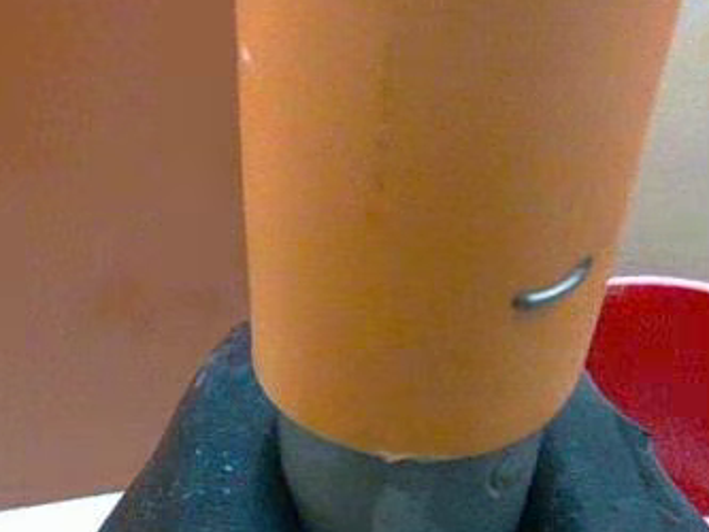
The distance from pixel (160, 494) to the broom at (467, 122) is 3.5 centimeters.
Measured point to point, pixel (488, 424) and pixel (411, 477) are 0.7 centimeters apart.
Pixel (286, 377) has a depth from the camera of 6.2 centimeters.
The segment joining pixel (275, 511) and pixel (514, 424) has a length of 1.9 centimeters.
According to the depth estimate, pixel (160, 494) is 6.4 centimeters from the camera.
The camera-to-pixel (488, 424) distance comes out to 6.0 centimeters.
